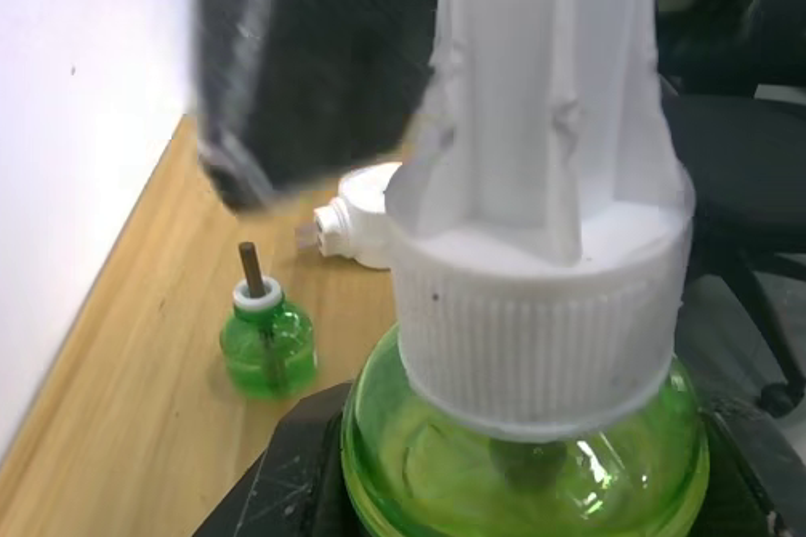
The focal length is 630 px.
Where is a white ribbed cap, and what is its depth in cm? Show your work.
Position in the image: (540, 201)
Edges: (386, 200), (693, 200)
Span in the image = 693 − 386 = 307 px
Physical span ≈ 2.8 cm
Depth = focal length × physical span ÷ span in the image = 630 × 2.8 ÷ 307 = 5.7 cm
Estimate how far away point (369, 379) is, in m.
0.072
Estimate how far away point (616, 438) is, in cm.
6.4
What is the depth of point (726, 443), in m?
0.071
